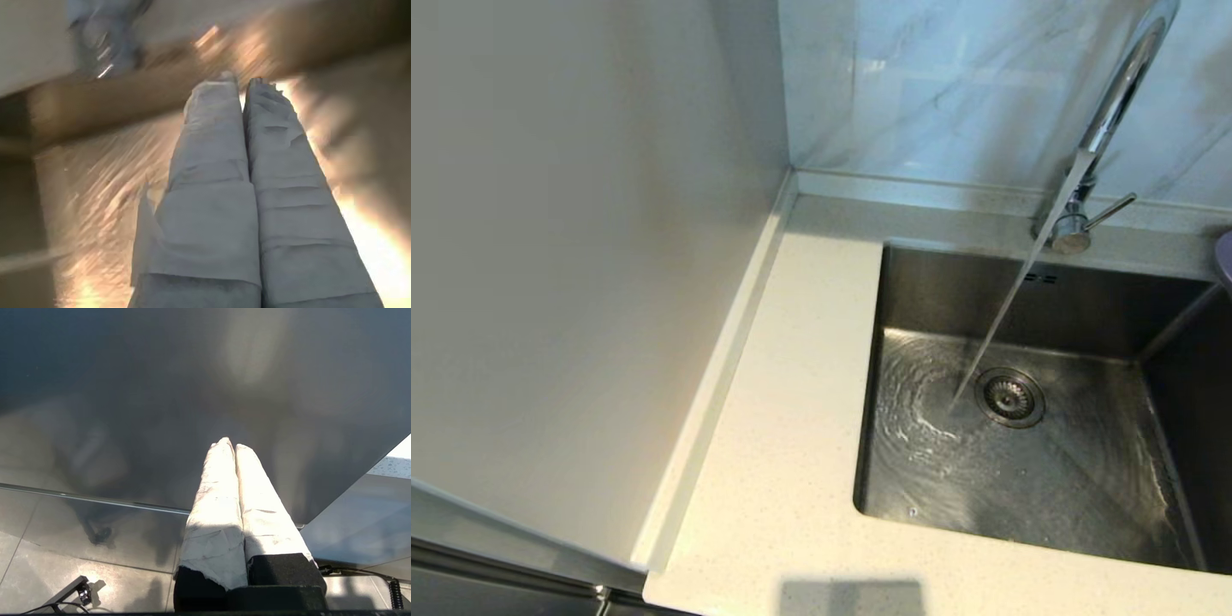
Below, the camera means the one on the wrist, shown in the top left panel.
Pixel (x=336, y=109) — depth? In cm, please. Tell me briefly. Approximately 54.1cm.
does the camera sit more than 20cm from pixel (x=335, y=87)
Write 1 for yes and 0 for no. 1
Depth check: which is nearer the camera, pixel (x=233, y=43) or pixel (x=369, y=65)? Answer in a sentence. I'd say pixel (x=233, y=43).
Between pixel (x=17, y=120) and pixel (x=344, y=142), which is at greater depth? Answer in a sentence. The more distant is pixel (x=344, y=142).
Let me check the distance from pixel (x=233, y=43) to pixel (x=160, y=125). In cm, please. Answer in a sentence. My estimate is 22.0cm.
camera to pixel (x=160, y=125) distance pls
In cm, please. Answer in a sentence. It's 58.4cm away.
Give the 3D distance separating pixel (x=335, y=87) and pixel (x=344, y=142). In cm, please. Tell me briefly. 6.4cm or so.
